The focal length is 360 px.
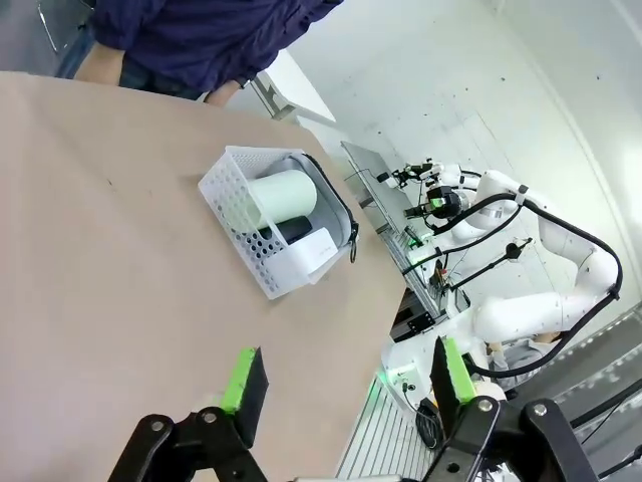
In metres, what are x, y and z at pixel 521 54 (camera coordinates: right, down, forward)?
(1.826, -1.747, 2.636)

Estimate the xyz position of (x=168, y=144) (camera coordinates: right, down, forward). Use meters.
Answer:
(-0.215, -0.144, 0.467)

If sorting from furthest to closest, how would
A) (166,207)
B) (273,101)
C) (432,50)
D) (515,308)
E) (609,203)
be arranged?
1. (432,50)
2. (609,203)
3. (273,101)
4. (515,308)
5. (166,207)

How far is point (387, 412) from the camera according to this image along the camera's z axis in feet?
2.89

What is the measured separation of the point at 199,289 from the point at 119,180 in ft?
0.51

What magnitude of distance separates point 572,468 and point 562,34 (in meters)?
3.11

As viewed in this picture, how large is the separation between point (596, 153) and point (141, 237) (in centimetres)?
334.5

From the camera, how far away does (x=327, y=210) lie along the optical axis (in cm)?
62.9

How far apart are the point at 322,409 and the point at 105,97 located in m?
0.51

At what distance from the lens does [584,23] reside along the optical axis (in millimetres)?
1678

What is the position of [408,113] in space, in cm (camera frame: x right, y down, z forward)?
(81.8, -123.3, 317.0)

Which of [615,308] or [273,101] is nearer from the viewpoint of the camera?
[273,101]

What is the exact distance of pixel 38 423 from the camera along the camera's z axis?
0.575 ft

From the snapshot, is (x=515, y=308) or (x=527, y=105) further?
(x=527, y=105)

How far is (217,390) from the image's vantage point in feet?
1.11

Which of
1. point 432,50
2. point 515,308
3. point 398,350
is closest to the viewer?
point 515,308

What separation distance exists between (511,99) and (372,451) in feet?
10.27

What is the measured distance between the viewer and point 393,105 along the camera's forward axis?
3209 mm

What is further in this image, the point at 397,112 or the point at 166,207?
the point at 397,112

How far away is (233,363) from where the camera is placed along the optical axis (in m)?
0.38

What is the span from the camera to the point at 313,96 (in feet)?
5.04

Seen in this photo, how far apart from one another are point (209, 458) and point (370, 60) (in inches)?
144.22

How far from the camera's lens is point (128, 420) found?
0.24m
